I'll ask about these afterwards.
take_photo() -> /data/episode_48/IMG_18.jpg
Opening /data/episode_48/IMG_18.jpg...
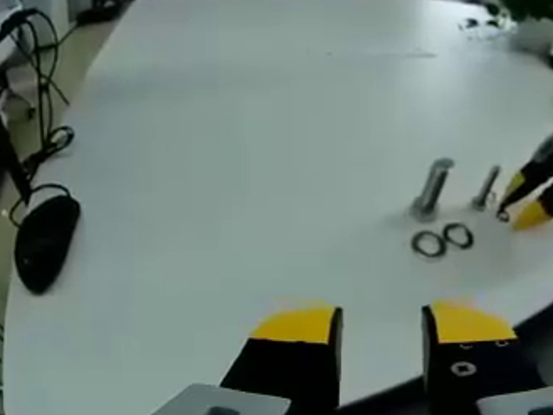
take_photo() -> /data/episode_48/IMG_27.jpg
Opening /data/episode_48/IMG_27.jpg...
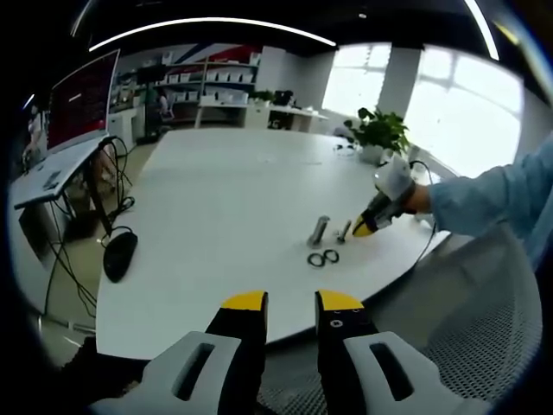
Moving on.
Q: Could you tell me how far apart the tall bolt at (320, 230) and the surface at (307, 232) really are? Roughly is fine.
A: It comes to 0.05 meters.
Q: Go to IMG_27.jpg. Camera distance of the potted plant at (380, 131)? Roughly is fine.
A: About 0.88 meters from the camera.
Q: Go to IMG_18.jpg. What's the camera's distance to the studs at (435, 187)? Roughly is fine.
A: That's 0.33 meters.
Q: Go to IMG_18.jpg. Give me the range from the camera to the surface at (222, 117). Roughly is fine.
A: About 0.48 meters from the camera.
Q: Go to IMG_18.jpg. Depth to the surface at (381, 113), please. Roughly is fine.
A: The surface at (381, 113) sits about 0.50 meters away.
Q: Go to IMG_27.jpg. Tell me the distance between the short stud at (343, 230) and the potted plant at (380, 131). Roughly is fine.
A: Roughly 0.80 meters.
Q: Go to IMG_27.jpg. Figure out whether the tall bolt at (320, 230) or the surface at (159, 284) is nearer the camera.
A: That's the surface at (159, 284).
